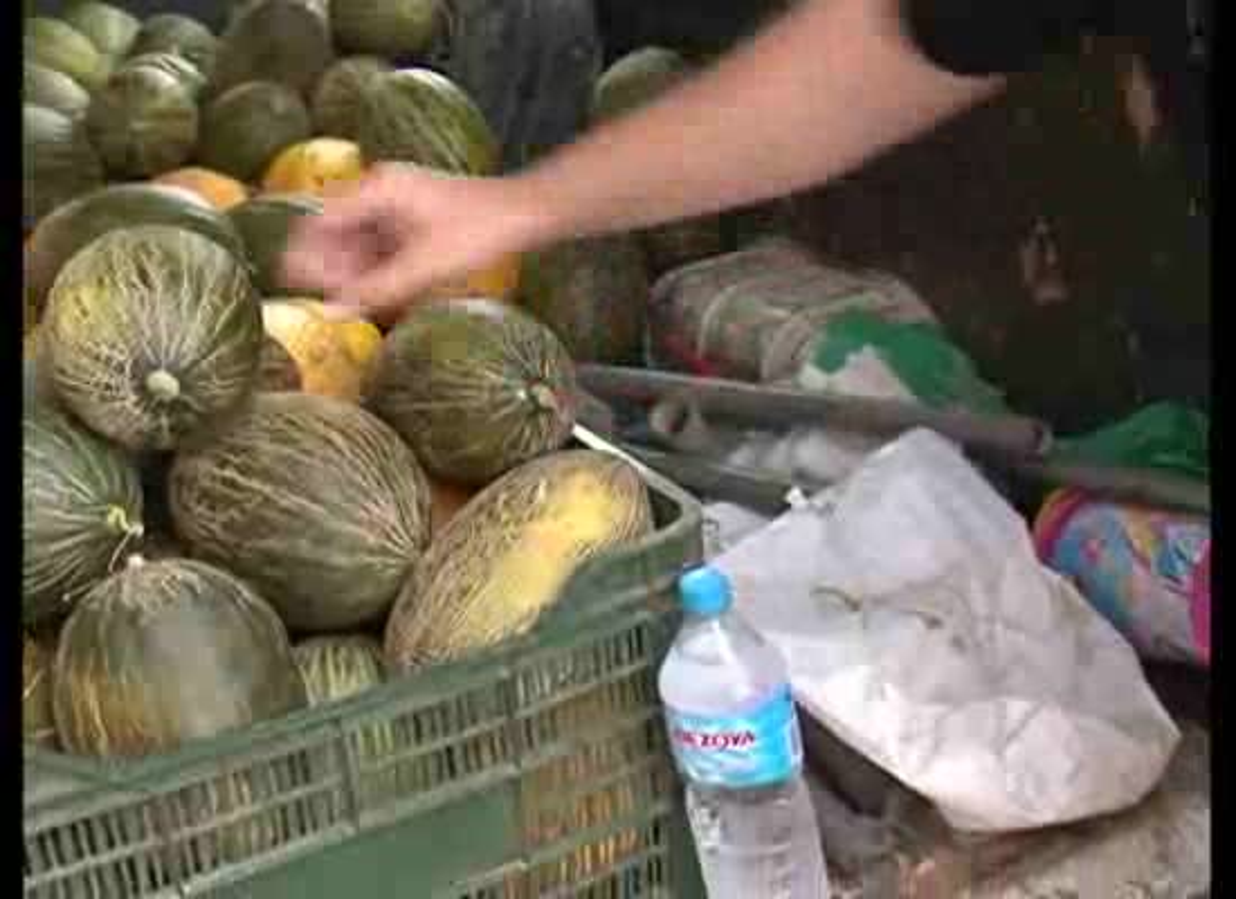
[request] What's the z-distance of the green plastic bag seen at 909,360 from the camera?
[reply] 2.85 m
[request] Work out how far the yellow melon seen at 324,347 is from the camera's viewpoint.
[reply] 2.39 m
[request] Could you estimate how far the spot at pixel 82,733 is from the camera?
[reply] 2.04 m
[request] Estimate the real-world distance between the green plastic bag seen at 909,360 and the white plastic sheet seen at 951,643.
[reply] 0.50 m
[request] Give me the direct distance from the yellow melon seen at 324,347 to the striped green melon seen at 513,554.
[reply] 0.32 m
[request] Is the striped green melon seen at 513,554 nearer than 1.1 m to the camera or not? Yes or no?
[reply] no
[request] Which of the spot at pixel 953,315 and the white plastic sheet seen at 951,643 is the camera farther from?
[reply] the spot at pixel 953,315
